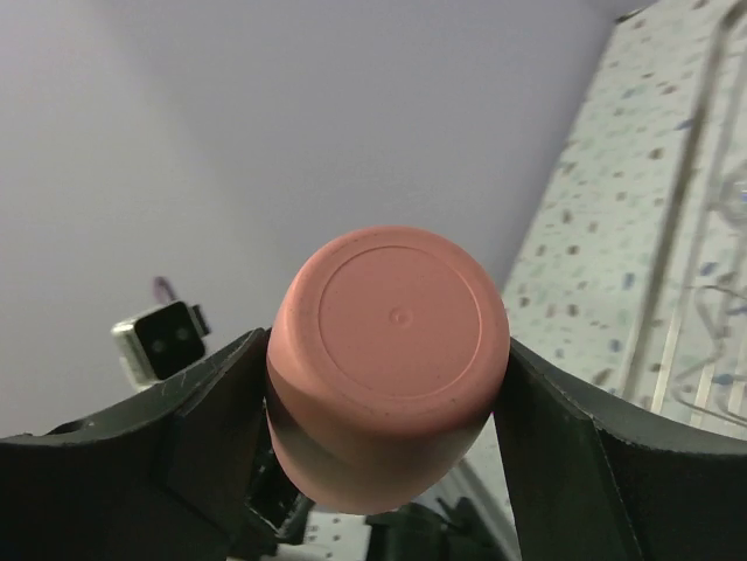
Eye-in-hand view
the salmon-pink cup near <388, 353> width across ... 2.1 inches
